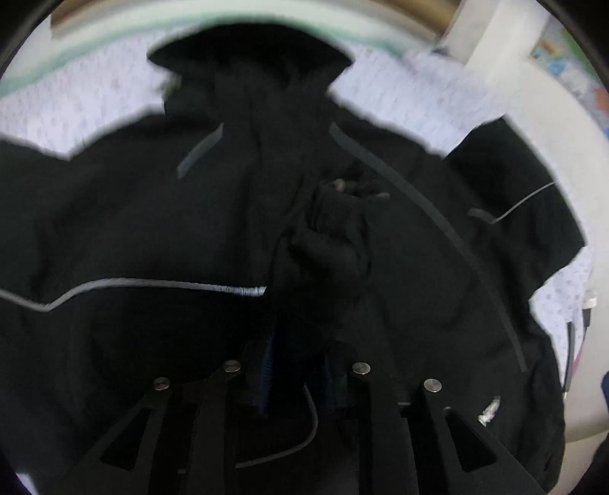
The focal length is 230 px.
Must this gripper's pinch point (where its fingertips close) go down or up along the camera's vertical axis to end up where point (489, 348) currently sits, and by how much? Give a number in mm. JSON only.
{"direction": "down", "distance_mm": 46}

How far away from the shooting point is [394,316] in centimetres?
15.1

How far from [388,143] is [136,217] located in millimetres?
265

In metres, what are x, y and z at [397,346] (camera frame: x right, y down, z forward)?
(0.065, 0.059, 0.142)

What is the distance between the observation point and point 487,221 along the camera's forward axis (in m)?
0.211

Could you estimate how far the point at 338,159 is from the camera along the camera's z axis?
0.680 ft

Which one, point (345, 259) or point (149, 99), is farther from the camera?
point (149, 99)

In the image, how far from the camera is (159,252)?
12.6cm

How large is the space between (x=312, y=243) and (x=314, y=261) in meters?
0.012

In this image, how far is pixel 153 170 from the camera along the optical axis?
148 mm

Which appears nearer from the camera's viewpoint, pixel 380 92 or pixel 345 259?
pixel 345 259

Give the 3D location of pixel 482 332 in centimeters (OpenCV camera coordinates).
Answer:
(16.1, 6.6, 15.6)

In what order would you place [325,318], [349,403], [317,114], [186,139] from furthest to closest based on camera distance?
[317,114], [186,139], [325,318], [349,403]

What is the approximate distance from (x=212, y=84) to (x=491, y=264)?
1.177 ft

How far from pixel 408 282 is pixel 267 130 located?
0.179 metres

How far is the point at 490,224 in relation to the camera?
209 millimetres

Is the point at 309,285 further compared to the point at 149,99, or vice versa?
the point at 149,99

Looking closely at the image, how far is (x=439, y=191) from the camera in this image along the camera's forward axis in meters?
0.225

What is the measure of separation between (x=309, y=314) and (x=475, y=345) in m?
0.150

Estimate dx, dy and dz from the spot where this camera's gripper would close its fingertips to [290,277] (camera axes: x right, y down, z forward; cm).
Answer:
(-0.6, -2.4, 1.1)

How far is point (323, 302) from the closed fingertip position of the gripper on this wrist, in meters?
0.017

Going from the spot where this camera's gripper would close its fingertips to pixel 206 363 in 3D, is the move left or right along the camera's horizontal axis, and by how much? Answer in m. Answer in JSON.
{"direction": "left", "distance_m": 0.051}

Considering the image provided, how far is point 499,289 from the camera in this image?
0.182 meters

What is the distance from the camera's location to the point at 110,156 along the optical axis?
13.9cm

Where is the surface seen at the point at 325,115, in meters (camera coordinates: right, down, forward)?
(0.026, -0.160, 0.227)

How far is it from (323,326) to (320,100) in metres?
0.245

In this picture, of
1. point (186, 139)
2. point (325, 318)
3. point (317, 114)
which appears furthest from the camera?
point (317, 114)
